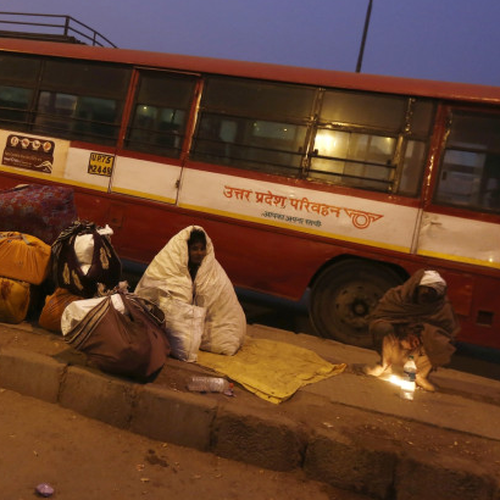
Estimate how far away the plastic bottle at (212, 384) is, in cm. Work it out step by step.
Edges: (187, 384), (231, 386)
True span ≈ 30.6 cm
Apparent span = √((231 - 187)² + (386 - 384)²) = 44 px
Focal length ≈ 490 px
Distance from the camera = focal length × true span / apparent span = 490 × 30.6 / 44 = 340.8 cm
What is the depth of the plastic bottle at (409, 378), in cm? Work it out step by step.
Edges: (411, 357), (408, 399)
True span ≈ 33.3 cm
Apparent span = √((411 - 408)² + (399 - 357)²) = 42 px
Distance from the camera = focal length × true span / apparent span = 490 × 33.3 / 42 = 388.5 cm
